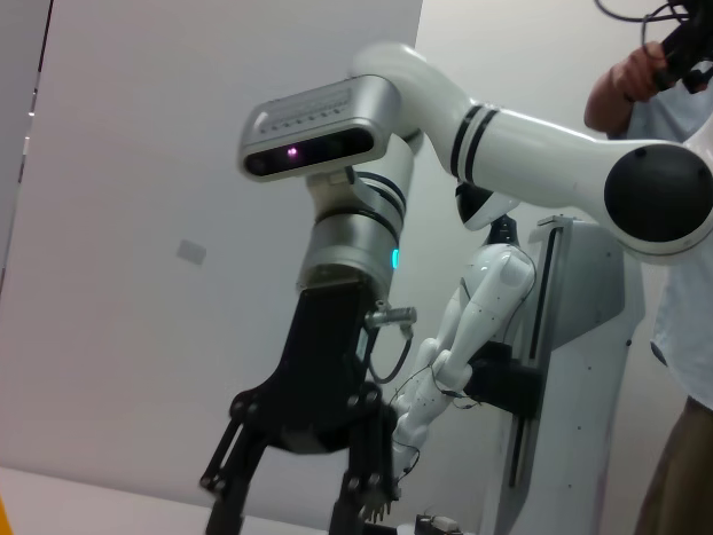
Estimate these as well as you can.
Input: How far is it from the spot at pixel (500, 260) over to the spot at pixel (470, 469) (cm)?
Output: approximately 96.5 cm
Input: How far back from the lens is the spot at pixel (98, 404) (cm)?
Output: approximately 76.0 cm
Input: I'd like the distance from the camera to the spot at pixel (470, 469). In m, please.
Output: approximately 2.507 m
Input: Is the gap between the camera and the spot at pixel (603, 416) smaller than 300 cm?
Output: yes
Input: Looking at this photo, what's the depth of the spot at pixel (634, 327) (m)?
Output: approximately 1.908 m
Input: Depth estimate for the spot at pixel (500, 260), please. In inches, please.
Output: approximately 74.2 in
